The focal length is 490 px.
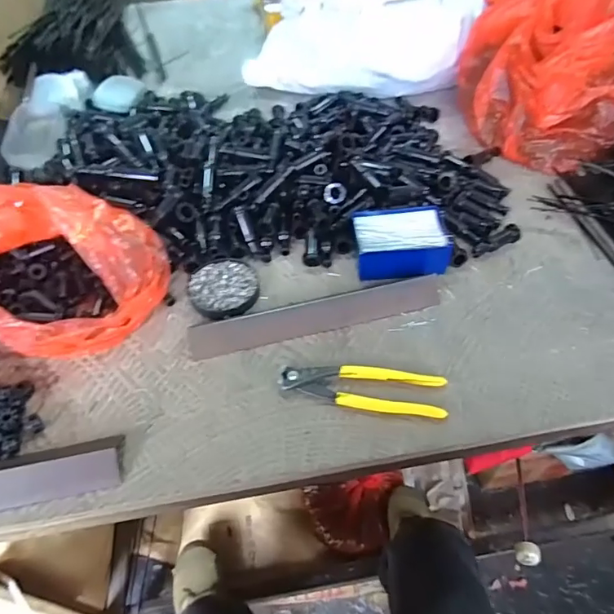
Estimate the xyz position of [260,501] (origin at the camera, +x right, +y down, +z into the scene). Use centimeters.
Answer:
(-10.3, 43.3, 107.5)

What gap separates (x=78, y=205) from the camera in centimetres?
56.0

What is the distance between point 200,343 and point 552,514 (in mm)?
1093

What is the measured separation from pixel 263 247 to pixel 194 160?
16.7 centimetres

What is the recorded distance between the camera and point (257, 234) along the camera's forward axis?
63.1cm

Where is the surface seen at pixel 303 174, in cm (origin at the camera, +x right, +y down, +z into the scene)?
(-0.4, -17.6, 65.4)

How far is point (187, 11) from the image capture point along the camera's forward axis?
1.184 metres

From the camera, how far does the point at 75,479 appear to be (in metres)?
0.444

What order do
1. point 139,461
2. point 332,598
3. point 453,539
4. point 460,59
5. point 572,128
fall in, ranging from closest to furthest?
point 139,461 < point 453,539 < point 572,128 < point 460,59 < point 332,598

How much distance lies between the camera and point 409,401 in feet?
1.604

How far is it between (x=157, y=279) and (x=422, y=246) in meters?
0.311

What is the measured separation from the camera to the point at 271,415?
0.483 metres

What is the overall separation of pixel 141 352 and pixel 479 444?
0.366 meters

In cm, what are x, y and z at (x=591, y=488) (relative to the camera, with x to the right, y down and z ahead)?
(69.4, 44.5, 117.5)

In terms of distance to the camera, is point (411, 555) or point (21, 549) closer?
point (411, 555)

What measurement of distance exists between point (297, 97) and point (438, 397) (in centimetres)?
64.2

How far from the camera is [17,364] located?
54.0cm

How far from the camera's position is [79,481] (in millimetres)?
444

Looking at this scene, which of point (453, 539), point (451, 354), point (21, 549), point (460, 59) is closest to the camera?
point (451, 354)

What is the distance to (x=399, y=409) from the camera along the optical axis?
1.560 ft

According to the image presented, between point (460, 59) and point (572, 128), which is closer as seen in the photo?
point (572, 128)

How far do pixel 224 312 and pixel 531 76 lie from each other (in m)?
0.550

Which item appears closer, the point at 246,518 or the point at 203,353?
the point at 203,353
